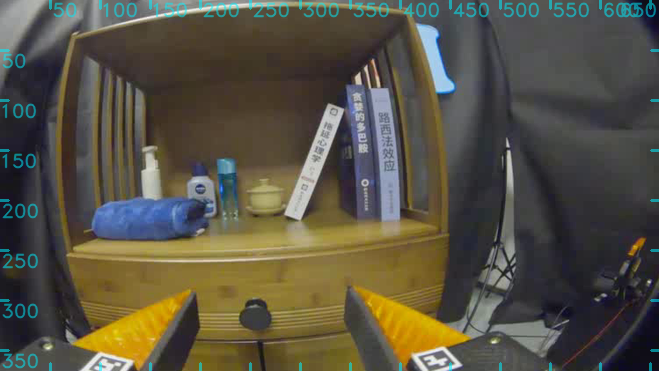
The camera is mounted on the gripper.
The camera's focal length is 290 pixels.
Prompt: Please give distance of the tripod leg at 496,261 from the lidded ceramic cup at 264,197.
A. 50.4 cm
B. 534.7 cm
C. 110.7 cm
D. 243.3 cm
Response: C.

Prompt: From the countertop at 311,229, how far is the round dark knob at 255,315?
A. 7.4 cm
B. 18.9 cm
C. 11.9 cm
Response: B.

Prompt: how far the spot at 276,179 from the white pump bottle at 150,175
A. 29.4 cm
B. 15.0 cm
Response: A.

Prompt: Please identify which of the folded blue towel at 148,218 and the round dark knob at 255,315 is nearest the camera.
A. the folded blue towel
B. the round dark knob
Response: B.

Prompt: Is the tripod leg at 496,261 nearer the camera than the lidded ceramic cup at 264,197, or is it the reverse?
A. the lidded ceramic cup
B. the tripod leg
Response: A.

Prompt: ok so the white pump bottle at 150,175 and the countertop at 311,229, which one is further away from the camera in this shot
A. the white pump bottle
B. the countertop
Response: A.

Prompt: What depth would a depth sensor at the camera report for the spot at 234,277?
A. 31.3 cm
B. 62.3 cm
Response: A.

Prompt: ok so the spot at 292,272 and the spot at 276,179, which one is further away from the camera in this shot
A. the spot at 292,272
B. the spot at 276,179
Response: B.

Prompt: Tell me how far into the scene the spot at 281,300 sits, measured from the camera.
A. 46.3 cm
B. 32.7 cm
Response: B.

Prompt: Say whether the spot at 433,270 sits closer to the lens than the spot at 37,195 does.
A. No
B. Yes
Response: B.

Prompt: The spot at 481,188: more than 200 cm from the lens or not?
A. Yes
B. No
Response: B.

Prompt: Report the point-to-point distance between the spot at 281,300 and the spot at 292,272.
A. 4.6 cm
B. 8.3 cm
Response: A.

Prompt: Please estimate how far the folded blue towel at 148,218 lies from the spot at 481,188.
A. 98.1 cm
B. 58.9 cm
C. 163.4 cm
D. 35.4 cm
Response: A.

